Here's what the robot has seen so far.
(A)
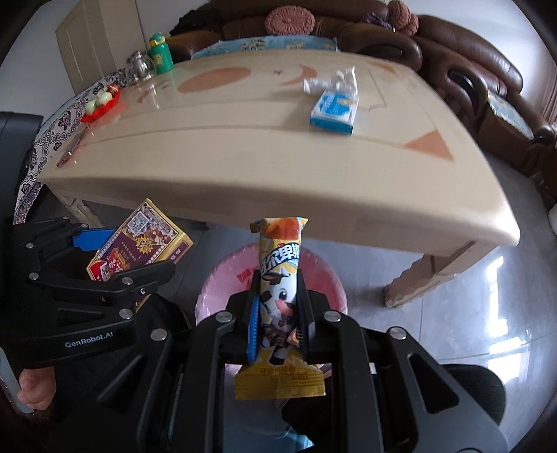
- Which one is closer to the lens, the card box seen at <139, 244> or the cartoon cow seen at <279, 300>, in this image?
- the cartoon cow
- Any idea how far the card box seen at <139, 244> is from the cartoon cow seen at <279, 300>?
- 11.9 cm
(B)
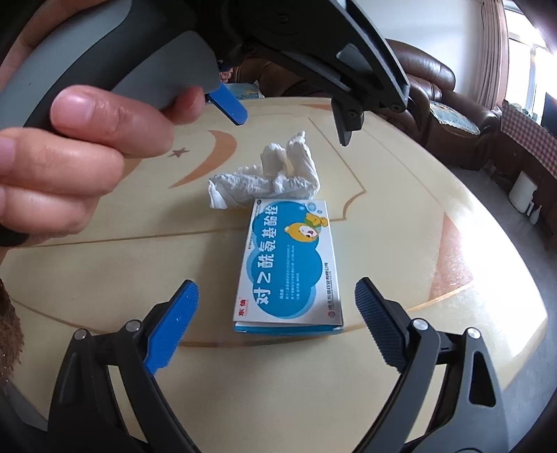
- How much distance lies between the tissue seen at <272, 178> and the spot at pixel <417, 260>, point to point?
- 15.0 cm
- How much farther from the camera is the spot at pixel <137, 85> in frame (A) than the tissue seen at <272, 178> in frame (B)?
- 41.3 cm
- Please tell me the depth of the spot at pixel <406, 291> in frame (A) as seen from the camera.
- 45.4 cm
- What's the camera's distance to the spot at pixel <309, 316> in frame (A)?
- 7.7 cm
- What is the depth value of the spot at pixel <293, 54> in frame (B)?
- 7.7 cm
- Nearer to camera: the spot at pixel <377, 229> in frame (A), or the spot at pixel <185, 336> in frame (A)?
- the spot at pixel <185, 336> in frame (A)
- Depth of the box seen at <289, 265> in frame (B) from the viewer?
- 13.5 cm
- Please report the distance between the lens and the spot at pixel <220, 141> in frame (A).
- 28.3 cm
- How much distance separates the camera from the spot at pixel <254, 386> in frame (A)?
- 7.0 cm
